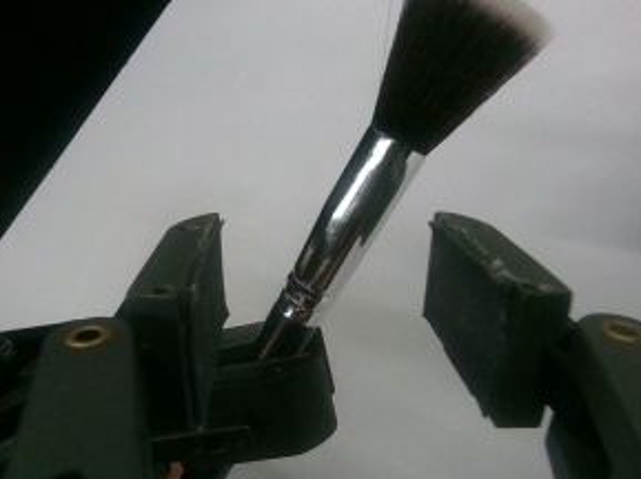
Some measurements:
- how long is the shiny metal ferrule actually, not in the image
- 0.057 m
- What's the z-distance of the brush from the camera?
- 0.080 m
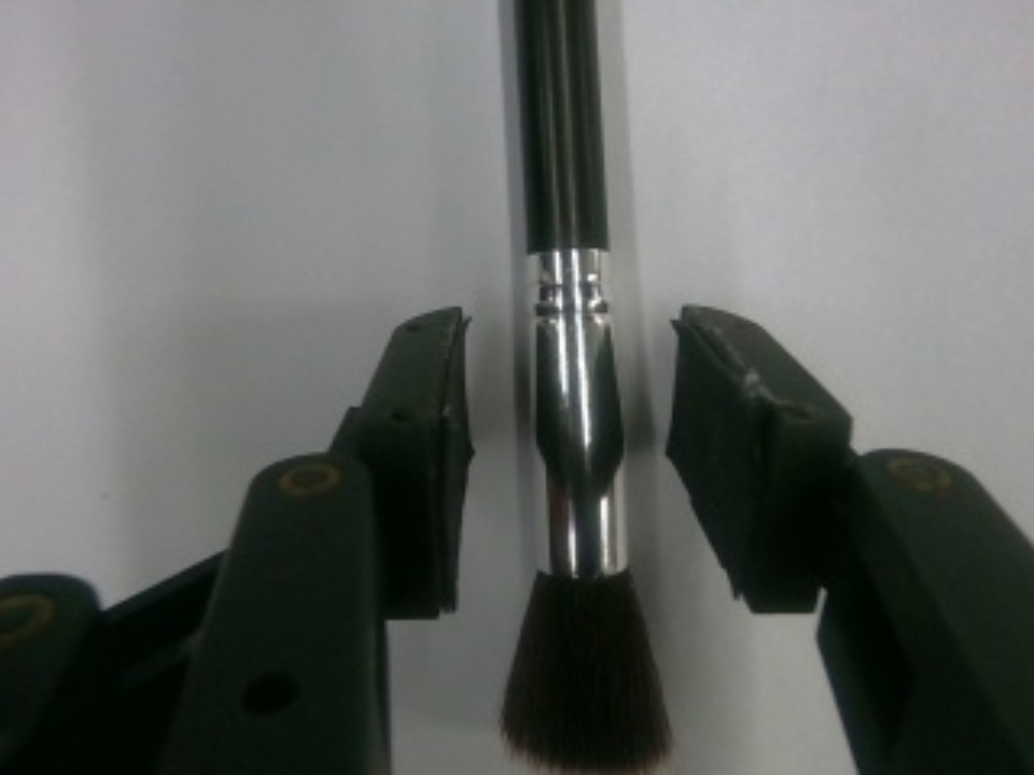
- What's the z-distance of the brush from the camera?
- 0.088 m
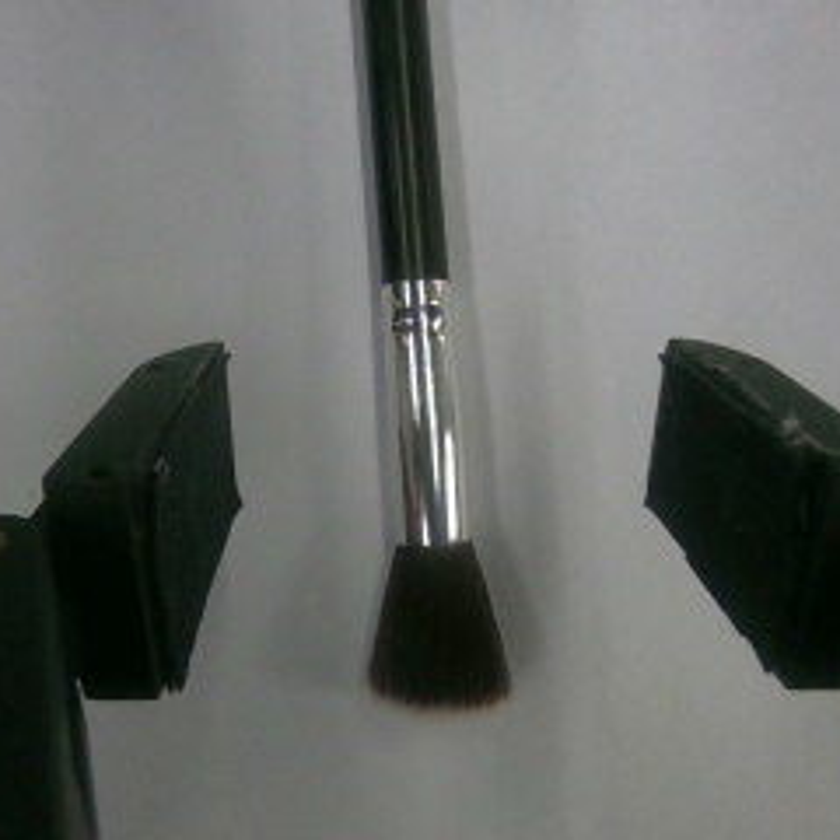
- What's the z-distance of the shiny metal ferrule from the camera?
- 0.135 m
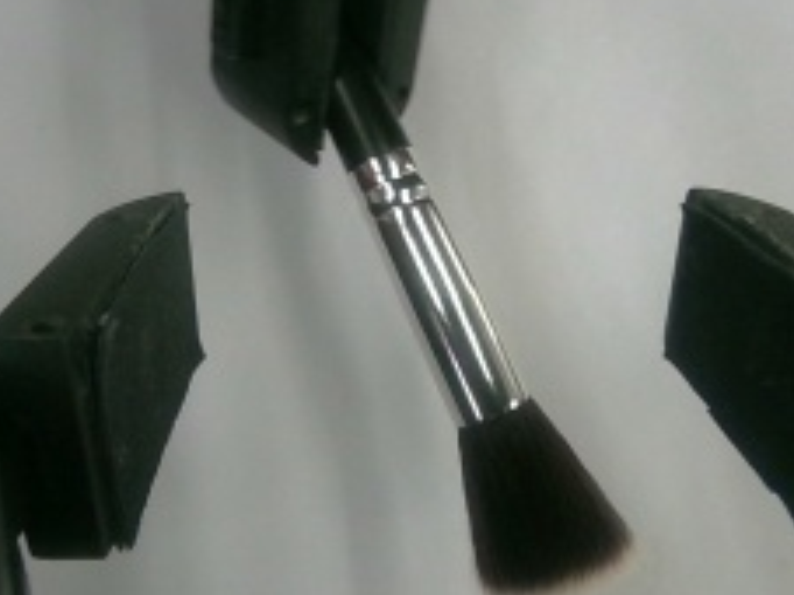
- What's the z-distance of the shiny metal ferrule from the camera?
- 0.121 m
